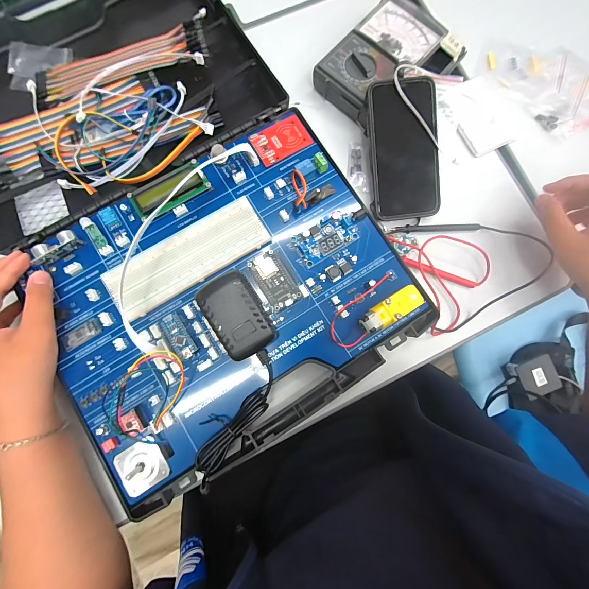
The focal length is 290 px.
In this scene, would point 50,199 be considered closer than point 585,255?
No

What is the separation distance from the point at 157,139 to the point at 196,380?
27.7 cm

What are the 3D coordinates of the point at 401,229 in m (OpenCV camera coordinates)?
(0.129, -0.079, 0.344)

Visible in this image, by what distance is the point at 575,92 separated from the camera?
1.212ft

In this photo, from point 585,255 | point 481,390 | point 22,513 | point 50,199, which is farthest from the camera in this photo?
point 481,390

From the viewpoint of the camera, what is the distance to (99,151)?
0.324m

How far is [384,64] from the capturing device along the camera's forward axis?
1.123ft

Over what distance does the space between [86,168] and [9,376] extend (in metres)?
0.231

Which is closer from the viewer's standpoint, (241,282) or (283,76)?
(241,282)

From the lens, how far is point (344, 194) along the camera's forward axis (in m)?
0.314

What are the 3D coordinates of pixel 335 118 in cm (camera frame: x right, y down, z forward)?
(5.3, -22.8, 37.1)

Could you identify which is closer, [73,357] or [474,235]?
[73,357]

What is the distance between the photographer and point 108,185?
0.326 metres

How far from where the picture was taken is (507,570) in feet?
0.488

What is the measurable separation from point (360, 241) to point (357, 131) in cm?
16.4

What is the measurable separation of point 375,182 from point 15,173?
41.0cm

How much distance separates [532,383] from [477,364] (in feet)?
0.315

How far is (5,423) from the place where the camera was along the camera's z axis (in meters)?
0.242

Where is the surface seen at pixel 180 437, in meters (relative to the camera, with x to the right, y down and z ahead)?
(-0.110, 0.138, 0.276)

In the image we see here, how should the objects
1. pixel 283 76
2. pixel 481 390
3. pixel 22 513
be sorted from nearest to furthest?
1. pixel 22 513
2. pixel 283 76
3. pixel 481 390

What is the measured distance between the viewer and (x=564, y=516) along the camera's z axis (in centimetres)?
14.3

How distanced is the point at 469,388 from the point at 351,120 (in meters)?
0.565

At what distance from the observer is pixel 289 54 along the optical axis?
37.6cm
